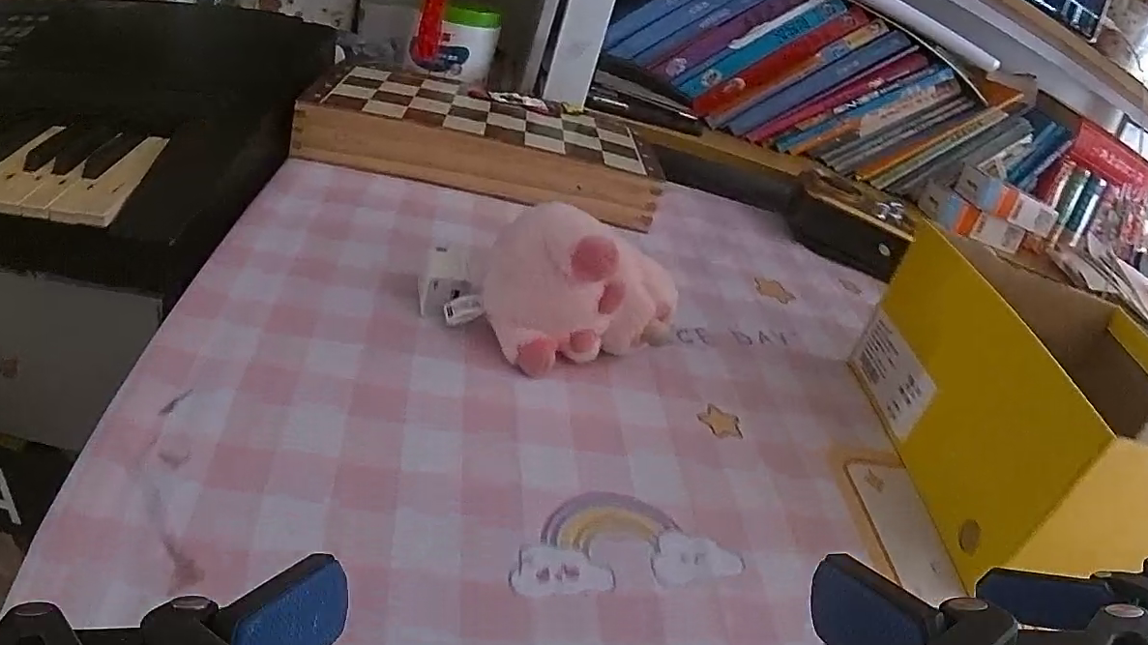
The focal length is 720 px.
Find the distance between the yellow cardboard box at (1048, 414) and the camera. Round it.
~0.30 m.
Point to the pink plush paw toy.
(579, 298)
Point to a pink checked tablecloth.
(410, 443)
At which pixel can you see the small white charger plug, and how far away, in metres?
(446, 288), 0.38 m
